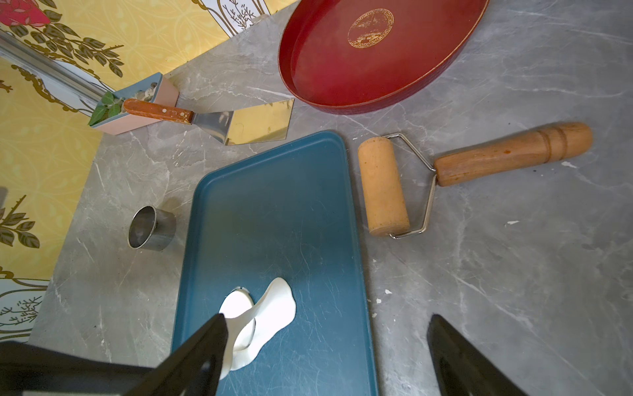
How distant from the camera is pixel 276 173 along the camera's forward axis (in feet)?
1.070

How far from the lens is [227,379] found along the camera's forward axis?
25.8cm

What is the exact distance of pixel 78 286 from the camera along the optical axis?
0.453 meters

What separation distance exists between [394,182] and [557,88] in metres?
0.182

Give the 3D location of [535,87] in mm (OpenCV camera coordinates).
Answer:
(217, -106, 227)

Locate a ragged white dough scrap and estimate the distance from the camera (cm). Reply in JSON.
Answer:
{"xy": [274, 308], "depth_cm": 25.8}

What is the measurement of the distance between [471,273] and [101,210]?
2.346 ft

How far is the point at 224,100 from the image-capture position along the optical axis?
44.8 cm

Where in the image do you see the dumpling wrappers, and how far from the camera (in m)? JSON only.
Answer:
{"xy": [234, 305], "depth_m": 0.280}

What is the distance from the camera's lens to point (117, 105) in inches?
21.83

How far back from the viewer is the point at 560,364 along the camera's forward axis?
0.165 metres

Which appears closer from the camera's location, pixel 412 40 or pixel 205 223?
pixel 412 40

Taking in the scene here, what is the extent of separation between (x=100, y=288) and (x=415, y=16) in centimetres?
69.2

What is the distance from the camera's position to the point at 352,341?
0.218 metres

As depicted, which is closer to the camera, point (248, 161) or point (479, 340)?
point (479, 340)

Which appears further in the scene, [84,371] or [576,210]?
[576,210]

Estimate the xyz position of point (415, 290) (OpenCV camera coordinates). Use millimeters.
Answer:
(90, 82, 215)

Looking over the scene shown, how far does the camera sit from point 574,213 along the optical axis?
0.187m

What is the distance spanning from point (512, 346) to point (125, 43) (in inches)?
34.93
